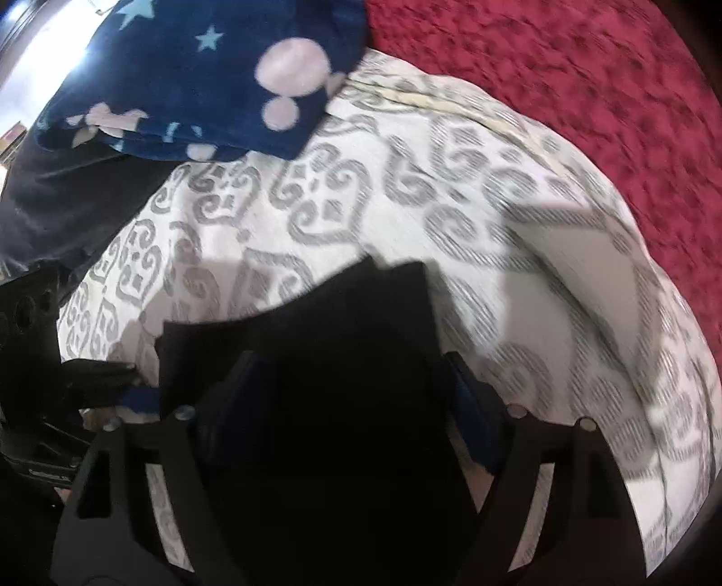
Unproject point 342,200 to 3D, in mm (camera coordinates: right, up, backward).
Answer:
(-7, 61, -180)

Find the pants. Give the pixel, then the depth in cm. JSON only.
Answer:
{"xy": [342, 360], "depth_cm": 14.6}

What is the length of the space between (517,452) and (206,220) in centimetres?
25.5

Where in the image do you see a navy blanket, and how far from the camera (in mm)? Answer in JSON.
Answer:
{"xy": [217, 76], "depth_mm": 151}

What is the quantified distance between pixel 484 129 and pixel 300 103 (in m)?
0.140

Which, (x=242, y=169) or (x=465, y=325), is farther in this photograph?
(x=242, y=169)

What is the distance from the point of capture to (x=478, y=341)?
0.128 meters

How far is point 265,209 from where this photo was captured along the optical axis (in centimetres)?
19.7

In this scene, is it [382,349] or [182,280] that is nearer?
[382,349]

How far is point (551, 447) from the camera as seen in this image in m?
0.056

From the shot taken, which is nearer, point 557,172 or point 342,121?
point 557,172

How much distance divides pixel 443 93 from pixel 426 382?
18.9cm

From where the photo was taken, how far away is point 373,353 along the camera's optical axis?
0.143 metres

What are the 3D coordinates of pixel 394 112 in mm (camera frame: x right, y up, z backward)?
(32, 139, -181)

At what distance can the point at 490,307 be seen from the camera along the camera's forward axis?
0.128 m

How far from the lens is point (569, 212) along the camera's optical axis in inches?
4.41

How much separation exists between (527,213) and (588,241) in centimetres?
3.9

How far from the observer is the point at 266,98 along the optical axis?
172mm

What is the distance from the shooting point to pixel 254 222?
0.197m
